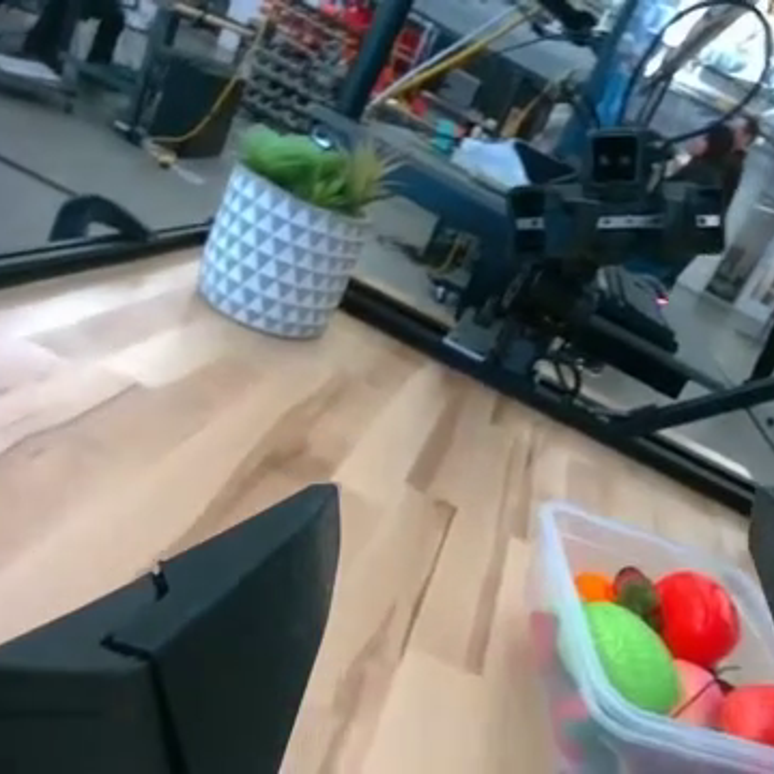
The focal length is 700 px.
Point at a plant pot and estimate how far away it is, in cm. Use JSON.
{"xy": [287, 246], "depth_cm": 53.3}
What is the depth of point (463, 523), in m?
0.427
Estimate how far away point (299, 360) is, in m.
0.511
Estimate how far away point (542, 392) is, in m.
0.655
